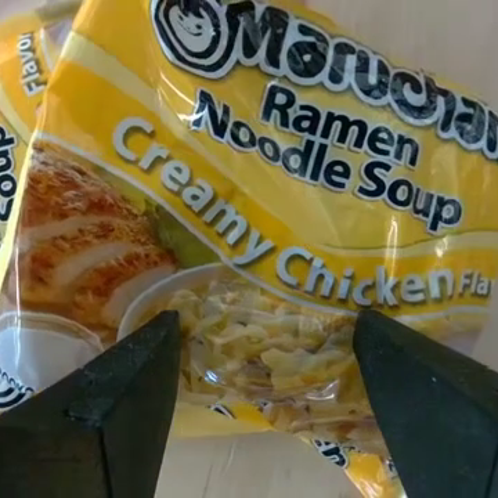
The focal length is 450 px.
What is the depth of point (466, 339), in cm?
9.5
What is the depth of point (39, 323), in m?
0.086
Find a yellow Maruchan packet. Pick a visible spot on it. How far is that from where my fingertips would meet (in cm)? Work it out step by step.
Where the fingertips would meet: at (272, 331), depth ~ 11.0 cm
Yellow Maruchan packet: at (277, 186), depth ~ 8.6 cm
Forward = object depth - fingertip depth = 8.6 - 11.0 = -2.4 cm
Right of the fingertips ~ -0.1 cm
Down from the fingertips ~ -3.2 cm
Distance = sqrt(forward**2 + right**2 + down**2) = sqrt((-2.4)**2 + (-0.1)**2 + (-3.2)**2) = 4.0 cm
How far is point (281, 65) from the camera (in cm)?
8.3
